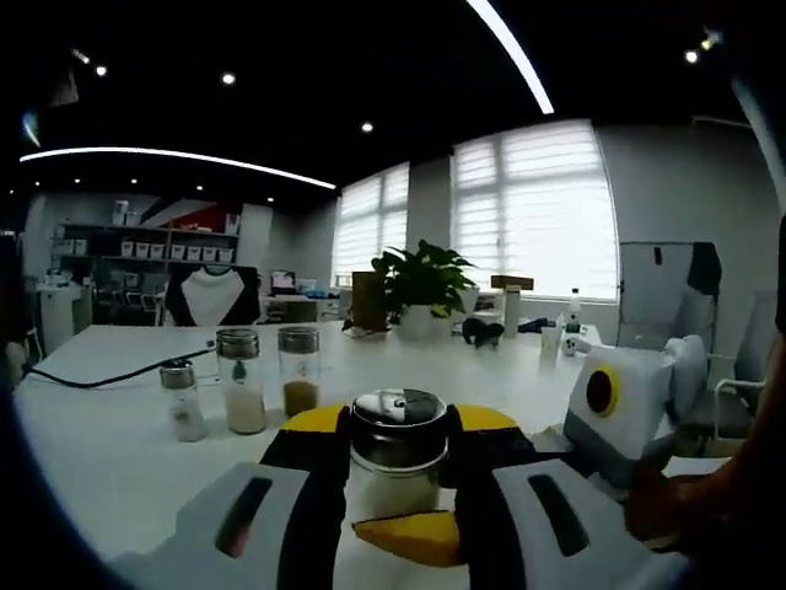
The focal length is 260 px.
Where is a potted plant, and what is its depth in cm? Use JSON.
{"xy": [424, 282], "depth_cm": 93.1}
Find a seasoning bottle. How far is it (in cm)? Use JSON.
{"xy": [236, 343], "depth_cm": 23.4}
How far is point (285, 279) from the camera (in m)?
3.115
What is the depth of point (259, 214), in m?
4.545
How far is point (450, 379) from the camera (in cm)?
51.1
